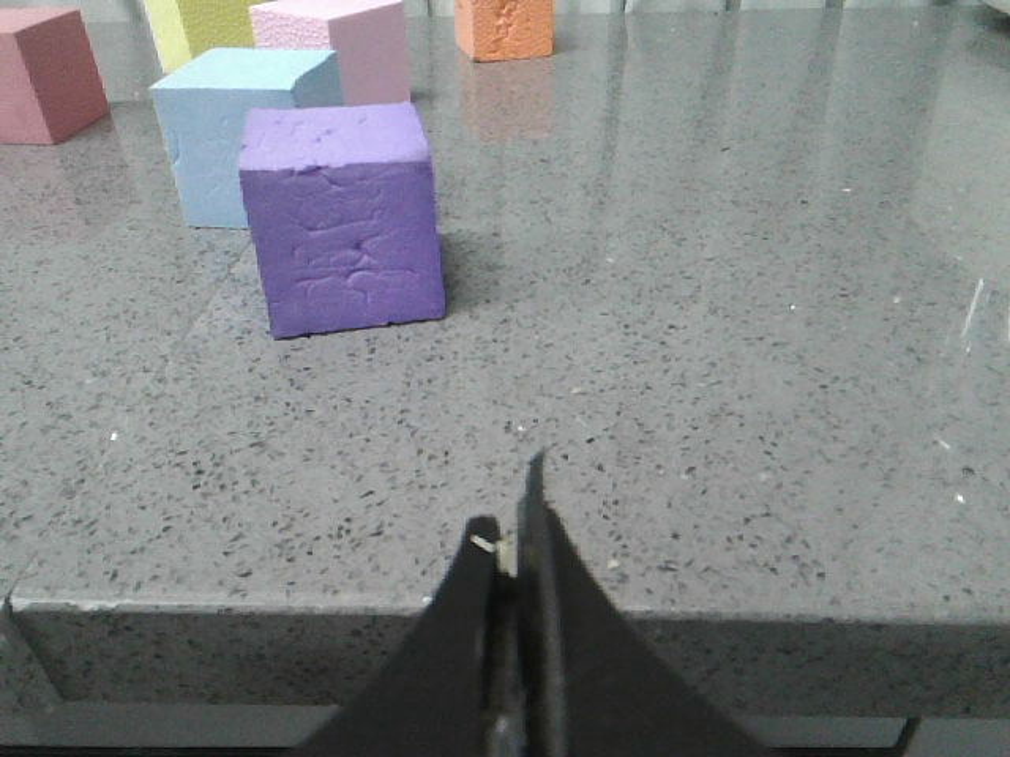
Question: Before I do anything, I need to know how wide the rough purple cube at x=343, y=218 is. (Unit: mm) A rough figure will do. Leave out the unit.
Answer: 58

